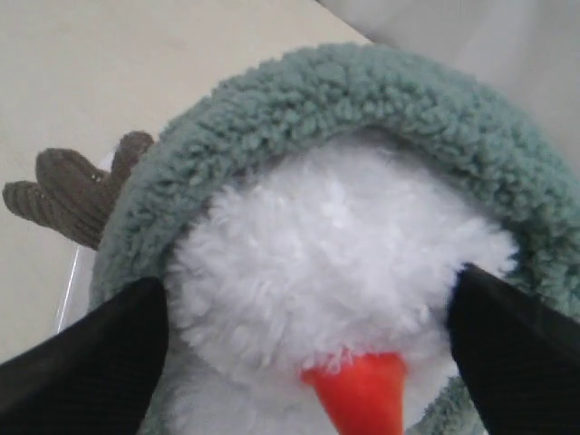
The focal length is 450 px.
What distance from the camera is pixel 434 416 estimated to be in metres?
0.144

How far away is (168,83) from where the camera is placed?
339mm

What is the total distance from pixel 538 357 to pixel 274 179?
0.205 feet

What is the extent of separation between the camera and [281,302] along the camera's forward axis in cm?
10.7

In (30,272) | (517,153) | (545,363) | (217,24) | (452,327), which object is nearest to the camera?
(545,363)

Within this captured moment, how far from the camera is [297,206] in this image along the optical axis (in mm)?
105

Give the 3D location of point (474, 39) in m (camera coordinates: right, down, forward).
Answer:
(0.131, -0.113, 0.319)

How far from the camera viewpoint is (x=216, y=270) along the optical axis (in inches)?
4.31

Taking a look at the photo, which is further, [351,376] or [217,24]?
[217,24]

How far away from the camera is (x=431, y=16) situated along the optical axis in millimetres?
329

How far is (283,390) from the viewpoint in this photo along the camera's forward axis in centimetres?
12.0

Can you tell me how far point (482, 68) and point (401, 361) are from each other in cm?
28.3

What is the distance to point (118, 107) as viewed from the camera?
0.325 m

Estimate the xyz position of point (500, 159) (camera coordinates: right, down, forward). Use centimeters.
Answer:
(4.6, -0.9, 9.7)

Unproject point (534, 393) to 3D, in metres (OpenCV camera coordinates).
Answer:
(0.044, 0.035, 0.082)

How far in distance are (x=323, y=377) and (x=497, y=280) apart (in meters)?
0.047

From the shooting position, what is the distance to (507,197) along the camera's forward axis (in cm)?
10.3

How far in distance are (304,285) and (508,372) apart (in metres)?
0.046

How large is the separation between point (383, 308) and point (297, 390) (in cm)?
3.5

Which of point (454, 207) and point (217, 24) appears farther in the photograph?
point (217, 24)

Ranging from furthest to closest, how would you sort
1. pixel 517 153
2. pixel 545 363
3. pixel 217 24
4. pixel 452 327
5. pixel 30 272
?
1. pixel 217 24
2. pixel 30 272
3. pixel 452 327
4. pixel 517 153
5. pixel 545 363

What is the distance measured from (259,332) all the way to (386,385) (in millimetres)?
32

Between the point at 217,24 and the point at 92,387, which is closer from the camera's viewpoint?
the point at 92,387
